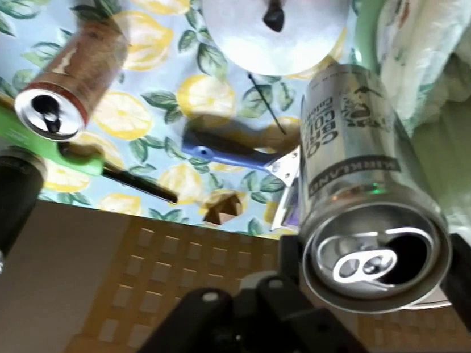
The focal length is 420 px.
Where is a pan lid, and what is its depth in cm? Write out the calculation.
Position in the image: (276, 45)
Endpoints: (212, 37), (338, 37)
Size in pixels = 338 - 212 = 126 px
Actual size ≈ 13.9 cm
Depth = focal length × actual size / size in pixels = 420 × 13.9 / 126 = 46.3 cm
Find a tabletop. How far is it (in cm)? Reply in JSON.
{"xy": [148, 127], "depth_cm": 56.4}
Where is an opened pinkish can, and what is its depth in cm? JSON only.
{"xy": [80, 71], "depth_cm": 38.9}
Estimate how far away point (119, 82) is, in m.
0.52
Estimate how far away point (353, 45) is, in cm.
49.0
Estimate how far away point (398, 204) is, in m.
0.14
